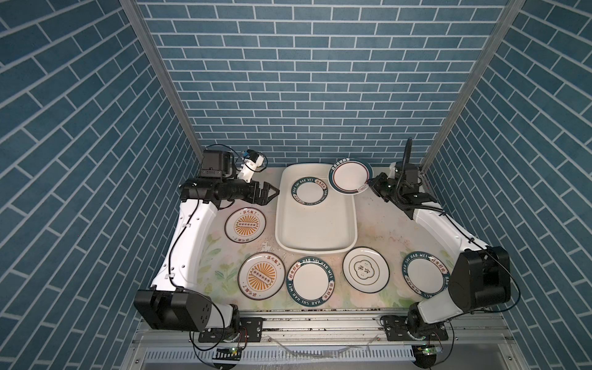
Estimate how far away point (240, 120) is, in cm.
105.2
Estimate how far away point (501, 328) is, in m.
0.772
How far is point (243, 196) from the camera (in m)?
0.638
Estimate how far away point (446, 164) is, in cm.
108.8
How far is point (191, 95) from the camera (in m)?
0.955
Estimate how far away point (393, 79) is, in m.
0.906
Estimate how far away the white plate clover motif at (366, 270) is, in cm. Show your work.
Real size ≈ 18.2 cm
Opposite edges: (342, 270), (389, 270)
Size in the image = 389 - 342 = 47 px
Focal length ≈ 230 px
Depth = focal length × real size / size in the image = 230 × 18.2 / 47 = 89.1 cm
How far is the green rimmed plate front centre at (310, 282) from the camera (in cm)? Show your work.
Real size ≈ 17.9 cm
Opposite edges: (292, 264), (328, 299)
Size in the image = √((328 - 292)² + (299 - 264)²) = 50 px
Depth = focal length × real size / size in the image = 230 × 17.9 / 50 = 82.3 cm
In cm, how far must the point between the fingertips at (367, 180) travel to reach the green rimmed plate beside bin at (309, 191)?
33.2
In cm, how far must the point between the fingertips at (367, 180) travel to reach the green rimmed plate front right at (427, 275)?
42.8
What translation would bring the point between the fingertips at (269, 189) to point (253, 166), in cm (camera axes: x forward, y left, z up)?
-8.0, 3.1, 6.6
